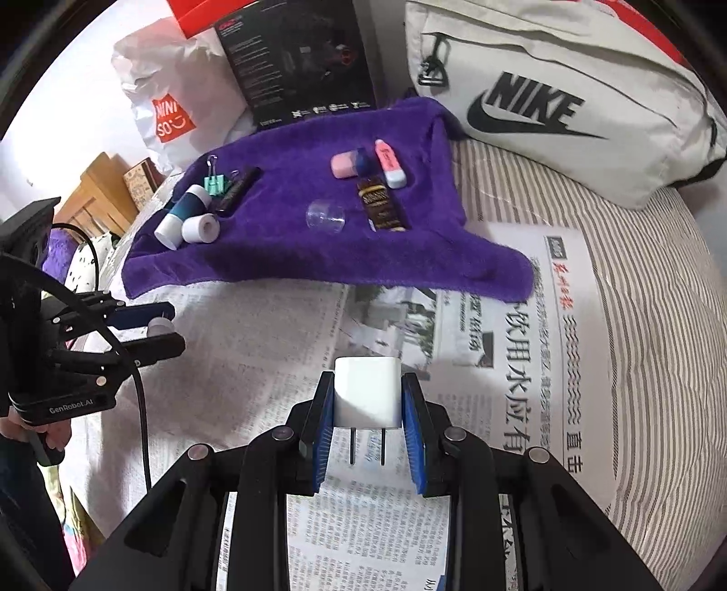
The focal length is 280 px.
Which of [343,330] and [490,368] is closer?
[490,368]

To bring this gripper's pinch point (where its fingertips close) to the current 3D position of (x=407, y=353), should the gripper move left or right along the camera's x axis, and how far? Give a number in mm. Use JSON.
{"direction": "right", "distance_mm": 21}

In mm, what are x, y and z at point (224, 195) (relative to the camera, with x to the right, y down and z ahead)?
(-176, -138, 288)

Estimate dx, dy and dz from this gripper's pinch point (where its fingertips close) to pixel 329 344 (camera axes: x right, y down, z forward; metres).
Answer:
(-0.026, -0.014, 0.044)

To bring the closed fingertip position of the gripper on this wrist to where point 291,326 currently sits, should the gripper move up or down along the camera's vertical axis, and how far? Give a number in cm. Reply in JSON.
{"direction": "up", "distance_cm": 2.4}

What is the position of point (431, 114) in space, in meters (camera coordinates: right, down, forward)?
(0.063, -0.196, 0.229)

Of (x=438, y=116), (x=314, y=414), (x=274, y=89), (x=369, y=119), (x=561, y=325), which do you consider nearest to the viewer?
(x=314, y=414)

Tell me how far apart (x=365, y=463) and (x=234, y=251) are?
0.549 feet

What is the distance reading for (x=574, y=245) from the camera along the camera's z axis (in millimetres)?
160

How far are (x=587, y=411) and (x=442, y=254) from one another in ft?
0.421

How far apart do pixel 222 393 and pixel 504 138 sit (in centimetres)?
33.7

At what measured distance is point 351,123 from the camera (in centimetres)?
26.9

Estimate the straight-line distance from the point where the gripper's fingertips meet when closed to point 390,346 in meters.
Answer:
0.040

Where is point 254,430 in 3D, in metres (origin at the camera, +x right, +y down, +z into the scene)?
(-0.071, 0.075, 0.150)

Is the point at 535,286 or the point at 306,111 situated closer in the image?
the point at 535,286

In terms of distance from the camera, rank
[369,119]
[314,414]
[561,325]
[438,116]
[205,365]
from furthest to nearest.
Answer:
[369,119] → [438,116] → [205,365] → [561,325] → [314,414]

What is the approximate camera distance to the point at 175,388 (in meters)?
0.175

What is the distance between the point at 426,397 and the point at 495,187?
19.1cm

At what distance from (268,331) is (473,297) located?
139 mm

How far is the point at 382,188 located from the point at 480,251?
0.110 metres

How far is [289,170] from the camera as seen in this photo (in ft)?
0.918

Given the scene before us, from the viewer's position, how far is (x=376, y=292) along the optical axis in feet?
0.608

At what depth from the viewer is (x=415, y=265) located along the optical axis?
0.165 m

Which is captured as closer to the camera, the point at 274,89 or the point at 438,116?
the point at 438,116

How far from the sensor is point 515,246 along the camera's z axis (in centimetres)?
17.6

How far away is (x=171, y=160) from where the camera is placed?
358 mm

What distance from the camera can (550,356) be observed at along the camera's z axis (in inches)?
5.41
